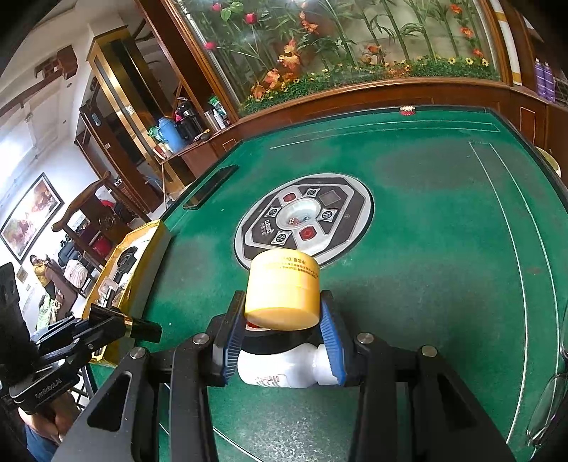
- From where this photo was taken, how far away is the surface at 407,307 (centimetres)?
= 14.7
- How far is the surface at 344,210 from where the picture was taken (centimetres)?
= 25.4
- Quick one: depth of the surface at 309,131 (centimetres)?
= 52.2
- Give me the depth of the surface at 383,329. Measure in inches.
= 5.7
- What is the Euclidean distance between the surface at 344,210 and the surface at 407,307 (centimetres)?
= 14.1
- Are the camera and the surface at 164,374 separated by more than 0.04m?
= yes
